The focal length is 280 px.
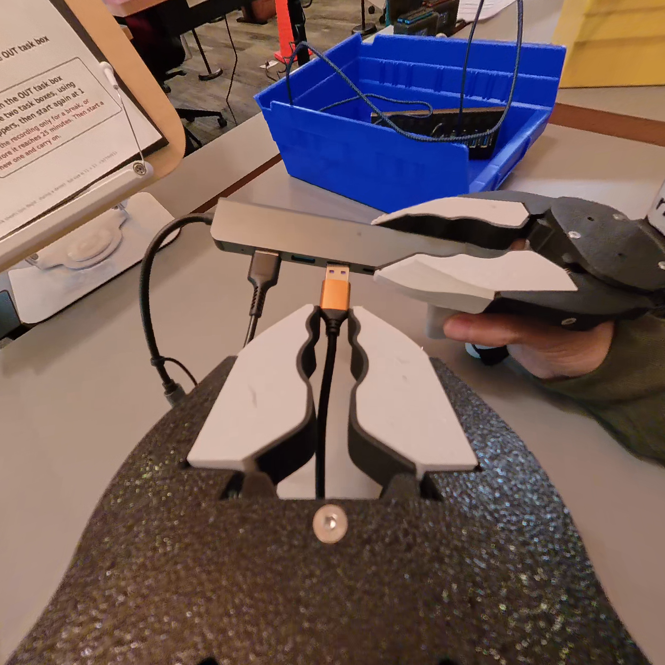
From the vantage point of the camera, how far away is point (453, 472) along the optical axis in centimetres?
6.2

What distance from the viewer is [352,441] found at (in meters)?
0.074

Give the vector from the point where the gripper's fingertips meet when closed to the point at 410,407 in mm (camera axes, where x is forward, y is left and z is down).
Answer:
(-67, -22, 31)

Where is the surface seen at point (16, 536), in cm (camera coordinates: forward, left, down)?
(22.5, 25.4, 16.5)

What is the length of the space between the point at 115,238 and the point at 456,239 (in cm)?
45.8

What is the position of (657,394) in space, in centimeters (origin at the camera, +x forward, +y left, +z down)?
(16.3, -19.0, 3.6)

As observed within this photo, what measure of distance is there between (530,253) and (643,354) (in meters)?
0.095

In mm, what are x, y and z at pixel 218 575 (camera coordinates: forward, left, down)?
(43, 18, 38)

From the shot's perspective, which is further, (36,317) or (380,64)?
(380,64)

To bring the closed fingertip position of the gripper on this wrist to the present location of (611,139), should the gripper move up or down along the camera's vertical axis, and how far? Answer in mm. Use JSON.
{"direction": "up", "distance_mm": 241}

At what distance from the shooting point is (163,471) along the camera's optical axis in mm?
61

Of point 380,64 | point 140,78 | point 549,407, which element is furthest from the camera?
point 380,64

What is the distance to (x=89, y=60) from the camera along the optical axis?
0.265m

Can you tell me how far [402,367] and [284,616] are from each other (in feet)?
0.212

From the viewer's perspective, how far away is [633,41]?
35.0 centimetres

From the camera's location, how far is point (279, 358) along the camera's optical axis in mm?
93

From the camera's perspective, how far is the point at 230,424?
71mm

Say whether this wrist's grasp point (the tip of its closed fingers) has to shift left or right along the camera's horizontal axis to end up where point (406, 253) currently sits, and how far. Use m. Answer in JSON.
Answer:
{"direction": "right", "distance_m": 0.040}

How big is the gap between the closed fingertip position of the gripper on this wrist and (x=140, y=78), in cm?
35.3

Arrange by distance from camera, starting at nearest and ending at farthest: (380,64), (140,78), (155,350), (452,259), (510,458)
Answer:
1. (510,458)
2. (452,259)
3. (155,350)
4. (140,78)
5. (380,64)

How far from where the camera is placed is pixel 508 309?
13.2cm

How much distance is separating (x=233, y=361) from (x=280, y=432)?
34 millimetres

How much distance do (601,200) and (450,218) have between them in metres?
0.298

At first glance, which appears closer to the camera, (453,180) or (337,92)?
(453,180)

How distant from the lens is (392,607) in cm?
4.0

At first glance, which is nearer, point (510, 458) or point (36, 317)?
point (510, 458)

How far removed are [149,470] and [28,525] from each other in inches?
11.67
